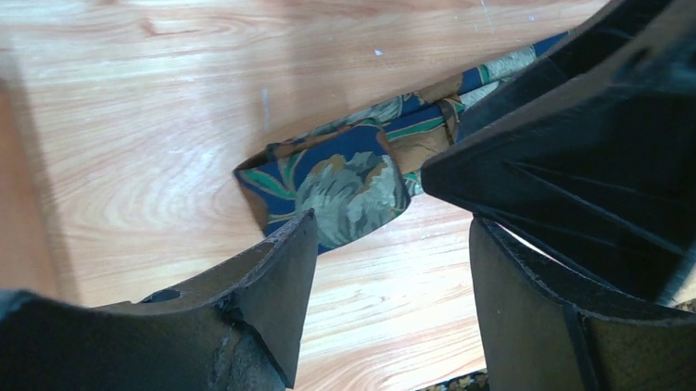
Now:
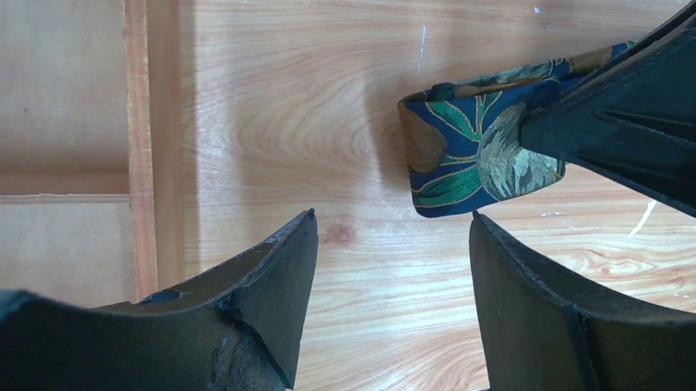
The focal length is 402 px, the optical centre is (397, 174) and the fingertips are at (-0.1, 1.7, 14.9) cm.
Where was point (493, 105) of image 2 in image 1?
[298, 164]
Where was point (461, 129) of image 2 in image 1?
[273, 190]
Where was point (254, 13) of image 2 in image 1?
[91, 106]
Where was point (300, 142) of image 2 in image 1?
[164, 210]
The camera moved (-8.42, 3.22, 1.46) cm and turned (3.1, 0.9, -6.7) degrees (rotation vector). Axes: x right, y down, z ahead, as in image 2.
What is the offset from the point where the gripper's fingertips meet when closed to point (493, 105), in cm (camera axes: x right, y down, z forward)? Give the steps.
In image 1: (298, 164)
Lens distortion: small
Without the rotation = (298, 164) rotated by (-3.1, -0.9, 6.7) degrees = (292, 174)
Parallax in x = 292 - 493 = -201 px
Pixels from centre = 292 - 397 = -105 px
Depth = (focal length * move right - pixels from centre * move ahead) / parallax = (402 * (-8.42) - (-105) * 1.46) / (-201) = (-3384.84 - (-153.3)) / (-201) = -3231.54 / (-201) = 16.1 cm
Right of the camera = (x - centre x) * depth / focal length = (493 - 397) * 16.1 / 402 = 3.8 cm
Down from the camera = (y - centre y) * depth / focal length = (105 - 174) * 16.1 / 402 = -2.8 cm
Offset = (right, down, depth) - fingertips = (3.8, -2.8, 16.1) - (-0.1, 1.7, 14.9) = (3.9, -4.5, 1.2) cm
Between the fingers? no
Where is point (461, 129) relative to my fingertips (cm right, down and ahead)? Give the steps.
In image 1: (273, 190)
Lens distortion: small
Without the rotation = (273, 190) rotated by (-3.1, -0.9, 6.7) degrees = (263, 197)
Parallax in x = 263 - 461 = -198 px
Pixels from centre = 263 - 397 = -134 px
Depth = (focal length * move right - pixels from centre * move ahead) / parallax = (402 * (-8.42) - (-134) * 1.46) / (-198) = (-3384.84 - (-195.64)) / (-198) = -3189.2 / (-198) = 16.1 cm
Right of the camera = (x - centre x) * depth / focal length = (461 - 397) * 16.1 / 402 = 2.6 cm
Down from the camera = (y - centre y) * depth / focal length = (129 - 174) * 16.1 / 402 = -1.8 cm
Offset = (right, down, depth) - fingertips = (2.6, -1.8, 16.1) - (-0.1, 1.7, 14.9) = (2.7, -3.5, 1.2) cm
Between the fingers? no
